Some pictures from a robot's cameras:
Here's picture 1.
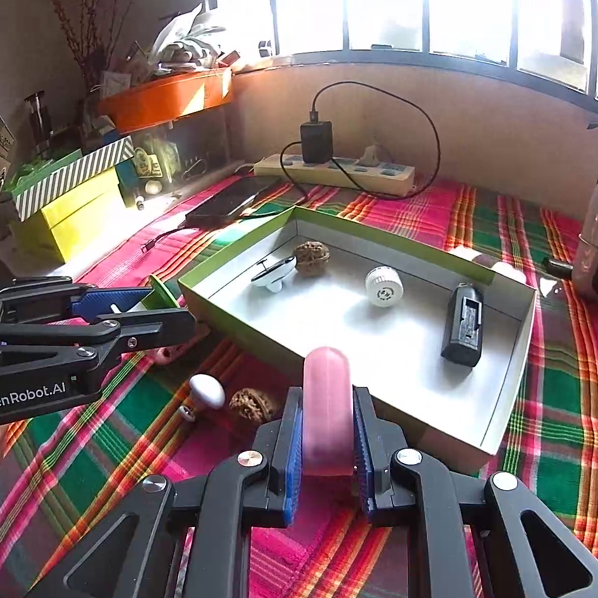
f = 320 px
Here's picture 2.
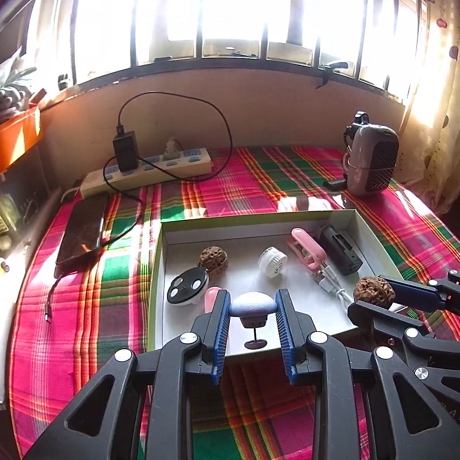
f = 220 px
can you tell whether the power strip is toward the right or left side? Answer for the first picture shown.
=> right
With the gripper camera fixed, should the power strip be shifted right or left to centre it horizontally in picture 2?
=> right
